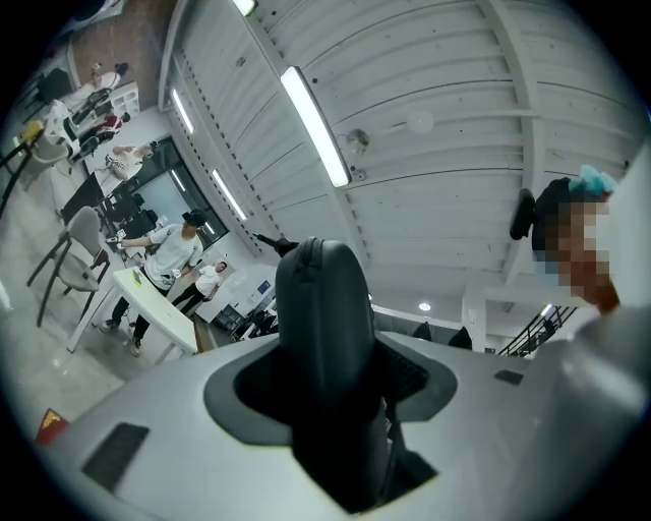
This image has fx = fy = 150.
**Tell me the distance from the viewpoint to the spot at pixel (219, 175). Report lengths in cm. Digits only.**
241.8

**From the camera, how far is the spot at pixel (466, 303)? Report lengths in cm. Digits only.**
130.5

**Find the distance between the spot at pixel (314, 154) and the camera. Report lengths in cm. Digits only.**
162.5

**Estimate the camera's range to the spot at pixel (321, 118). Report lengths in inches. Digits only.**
39.2

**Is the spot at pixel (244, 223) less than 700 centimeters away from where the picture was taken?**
Yes

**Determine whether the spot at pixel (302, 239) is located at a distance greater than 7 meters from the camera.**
No

